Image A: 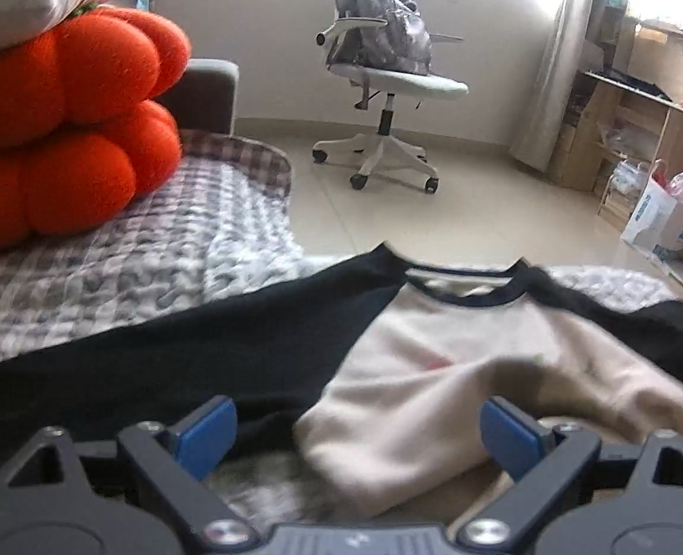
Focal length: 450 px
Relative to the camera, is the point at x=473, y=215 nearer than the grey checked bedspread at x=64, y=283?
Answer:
No.
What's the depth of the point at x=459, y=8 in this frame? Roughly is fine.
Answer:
1.97 m.
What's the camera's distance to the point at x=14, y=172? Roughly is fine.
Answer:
0.35 m.
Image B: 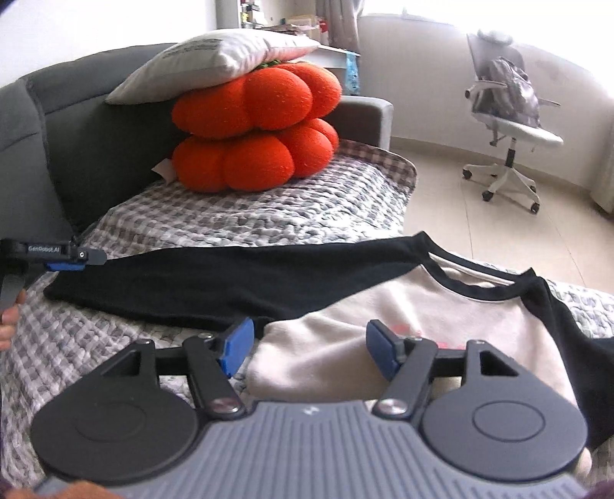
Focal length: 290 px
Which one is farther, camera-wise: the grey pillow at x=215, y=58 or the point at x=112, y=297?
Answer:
The grey pillow at x=215, y=58.
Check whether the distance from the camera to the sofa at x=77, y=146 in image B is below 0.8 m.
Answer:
Yes.
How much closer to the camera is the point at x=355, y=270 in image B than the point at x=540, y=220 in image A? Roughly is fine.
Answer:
1.44 m.
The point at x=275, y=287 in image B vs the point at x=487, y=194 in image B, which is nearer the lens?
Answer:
The point at x=275, y=287 in image B.
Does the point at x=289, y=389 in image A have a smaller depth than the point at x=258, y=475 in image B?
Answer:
No.
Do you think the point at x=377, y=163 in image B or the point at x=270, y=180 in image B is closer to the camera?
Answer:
The point at x=270, y=180 in image B.
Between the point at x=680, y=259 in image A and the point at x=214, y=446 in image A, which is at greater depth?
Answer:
The point at x=680, y=259 in image A.
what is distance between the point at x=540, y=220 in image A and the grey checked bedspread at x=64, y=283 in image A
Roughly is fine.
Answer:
1.78 m.
